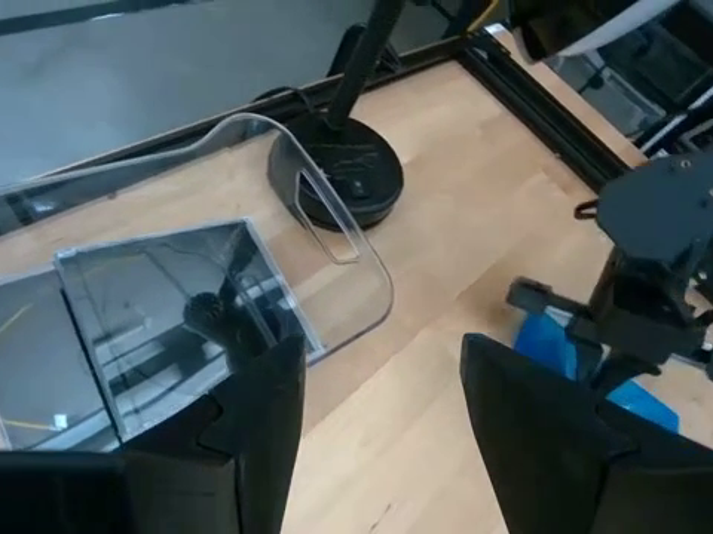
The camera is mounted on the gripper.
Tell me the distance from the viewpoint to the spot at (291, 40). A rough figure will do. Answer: Depth: 2.14 meters.
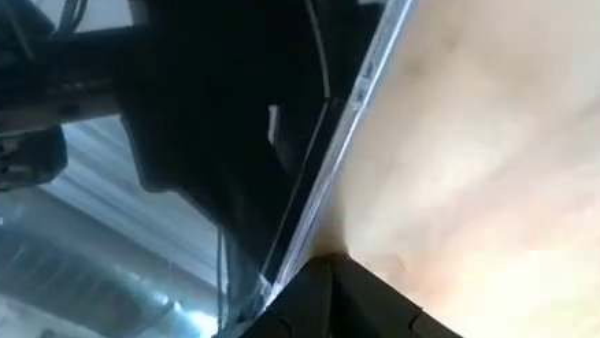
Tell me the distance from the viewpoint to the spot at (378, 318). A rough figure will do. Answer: Depth: 0.07 meters.
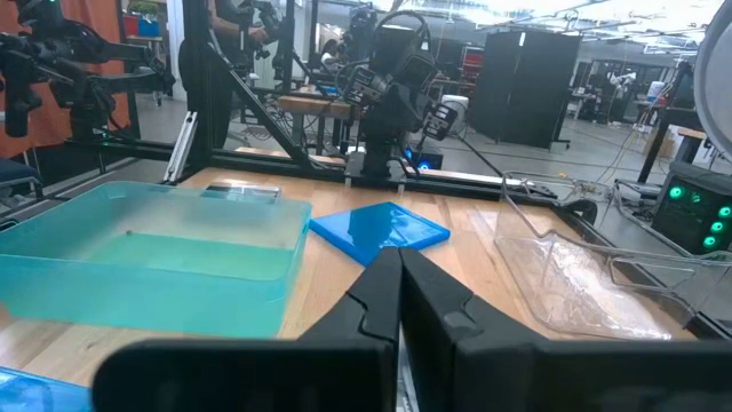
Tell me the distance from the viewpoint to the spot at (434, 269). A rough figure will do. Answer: Depth: 0.09 meters.
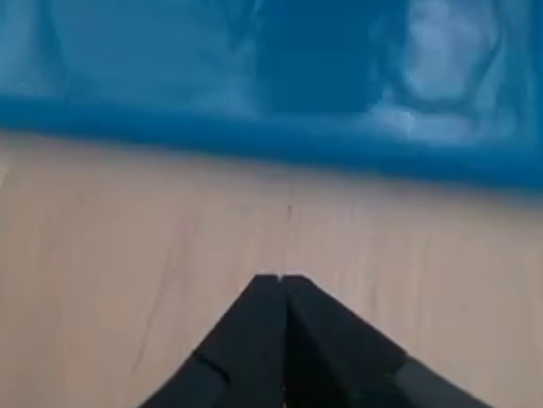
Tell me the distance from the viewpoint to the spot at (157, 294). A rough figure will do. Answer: Depth: 0.14 meters.
